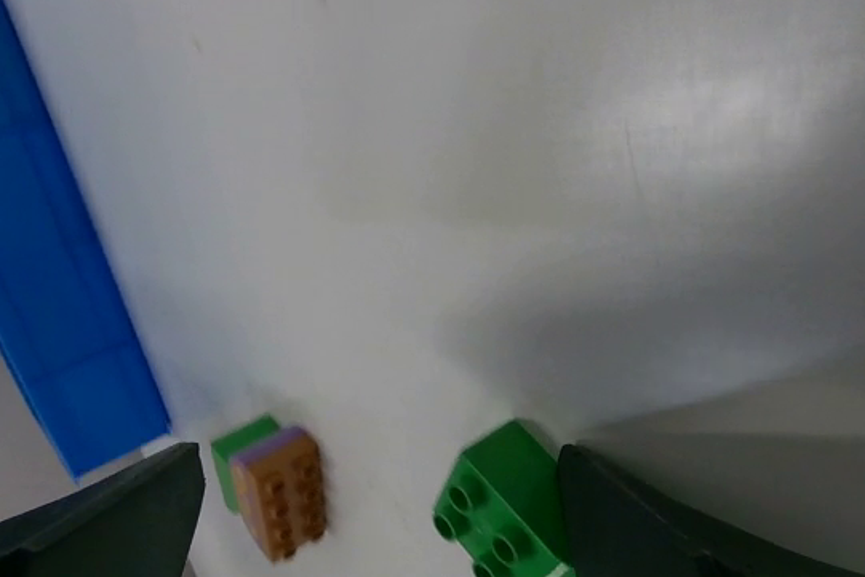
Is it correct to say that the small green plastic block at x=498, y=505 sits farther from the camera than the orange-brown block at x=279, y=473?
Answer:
No
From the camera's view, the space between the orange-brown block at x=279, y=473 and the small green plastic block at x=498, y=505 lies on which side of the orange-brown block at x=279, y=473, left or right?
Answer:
Right
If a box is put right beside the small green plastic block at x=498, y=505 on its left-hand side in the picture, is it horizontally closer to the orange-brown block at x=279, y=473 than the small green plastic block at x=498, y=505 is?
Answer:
Yes
